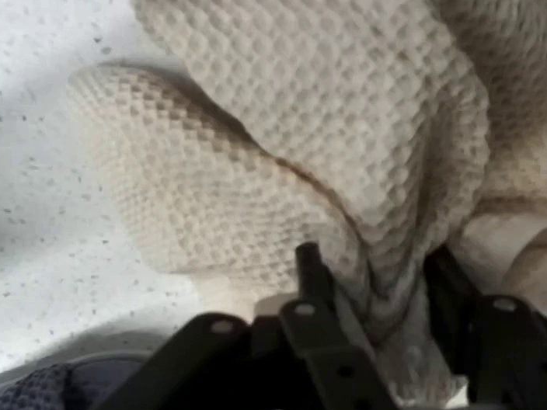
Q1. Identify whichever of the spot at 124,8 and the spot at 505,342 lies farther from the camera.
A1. the spot at 124,8

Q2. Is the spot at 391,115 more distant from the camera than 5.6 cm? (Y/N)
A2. Y

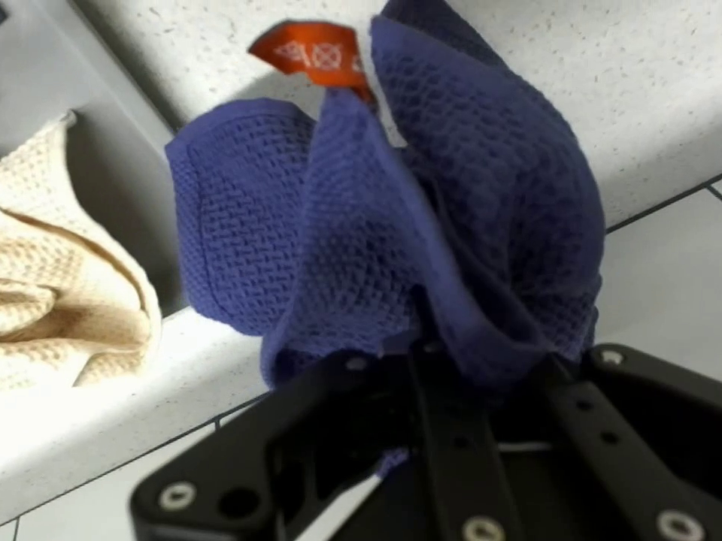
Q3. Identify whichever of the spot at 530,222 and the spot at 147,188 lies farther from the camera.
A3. the spot at 147,188

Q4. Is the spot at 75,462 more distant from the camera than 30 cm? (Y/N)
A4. Y

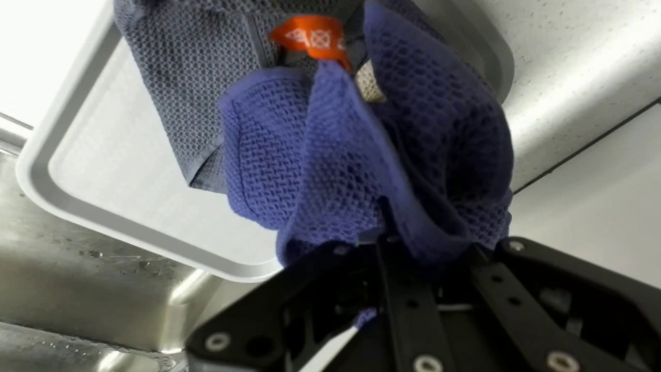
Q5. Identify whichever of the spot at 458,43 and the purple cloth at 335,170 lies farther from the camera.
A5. the spot at 458,43

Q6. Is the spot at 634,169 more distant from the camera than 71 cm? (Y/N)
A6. N

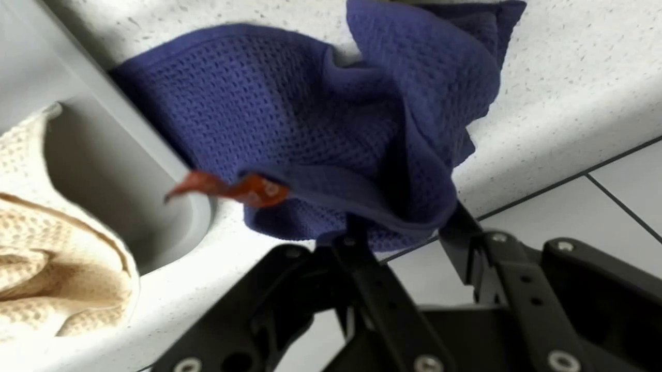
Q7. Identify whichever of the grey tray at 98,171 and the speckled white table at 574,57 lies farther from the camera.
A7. the speckled white table

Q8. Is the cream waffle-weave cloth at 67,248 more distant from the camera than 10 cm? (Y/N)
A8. Y

